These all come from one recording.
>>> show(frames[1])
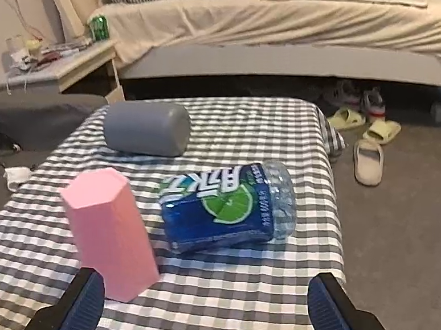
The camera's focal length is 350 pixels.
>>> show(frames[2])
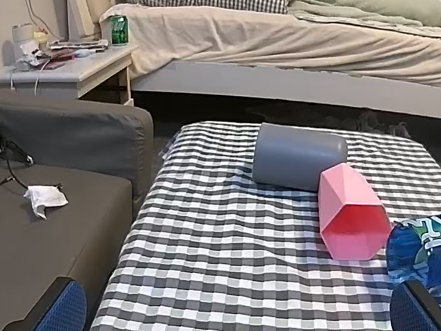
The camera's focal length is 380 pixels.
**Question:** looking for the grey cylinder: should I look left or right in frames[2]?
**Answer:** Right.

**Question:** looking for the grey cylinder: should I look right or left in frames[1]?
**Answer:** Left.

